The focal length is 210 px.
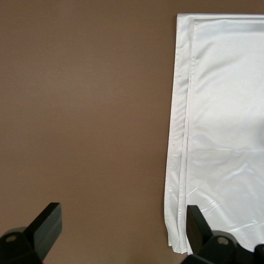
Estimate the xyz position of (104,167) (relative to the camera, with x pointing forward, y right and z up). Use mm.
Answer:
(635, -81, -106)

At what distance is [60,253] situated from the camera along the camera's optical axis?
0.684 metres

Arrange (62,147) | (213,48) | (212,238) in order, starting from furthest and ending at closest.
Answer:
(62,147), (213,48), (212,238)

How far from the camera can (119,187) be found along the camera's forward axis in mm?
642

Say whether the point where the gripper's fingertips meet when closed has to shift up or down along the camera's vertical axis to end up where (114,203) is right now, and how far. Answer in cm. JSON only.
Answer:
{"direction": "down", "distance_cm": 15.6}

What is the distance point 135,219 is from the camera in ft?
2.147

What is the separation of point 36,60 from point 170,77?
1.240ft

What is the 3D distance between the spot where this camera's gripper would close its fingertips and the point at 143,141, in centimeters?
45.7

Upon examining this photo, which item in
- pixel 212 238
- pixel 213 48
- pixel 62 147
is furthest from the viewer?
pixel 62 147

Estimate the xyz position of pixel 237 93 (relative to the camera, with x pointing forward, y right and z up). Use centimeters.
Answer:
(58.3, 29.4, 10.8)

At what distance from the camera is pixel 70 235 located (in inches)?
26.51

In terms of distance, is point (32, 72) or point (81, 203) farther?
point (81, 203)

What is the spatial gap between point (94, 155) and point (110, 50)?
30.0 centimetres

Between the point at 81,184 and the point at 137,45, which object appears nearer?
the point at 137,45

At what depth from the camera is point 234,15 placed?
21.75 inches

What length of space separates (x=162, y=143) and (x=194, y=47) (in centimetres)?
27.7

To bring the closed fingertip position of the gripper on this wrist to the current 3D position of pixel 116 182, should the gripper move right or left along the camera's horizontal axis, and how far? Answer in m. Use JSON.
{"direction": "left", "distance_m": 0.041}

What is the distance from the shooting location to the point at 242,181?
618 millimetres

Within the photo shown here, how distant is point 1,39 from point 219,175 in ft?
2.388

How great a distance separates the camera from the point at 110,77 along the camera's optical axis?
1.957ft

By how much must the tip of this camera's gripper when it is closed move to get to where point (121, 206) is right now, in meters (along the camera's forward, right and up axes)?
(0.487, -0.027, -0.164)

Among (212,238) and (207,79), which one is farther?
(207,79)

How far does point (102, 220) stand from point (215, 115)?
464 millimetres

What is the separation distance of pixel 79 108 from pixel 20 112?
0.174 meters

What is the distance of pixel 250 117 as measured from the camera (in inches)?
23.25

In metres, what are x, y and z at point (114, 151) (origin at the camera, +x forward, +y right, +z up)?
(0.626, -0.050, -0.057)

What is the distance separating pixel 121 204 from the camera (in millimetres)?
649
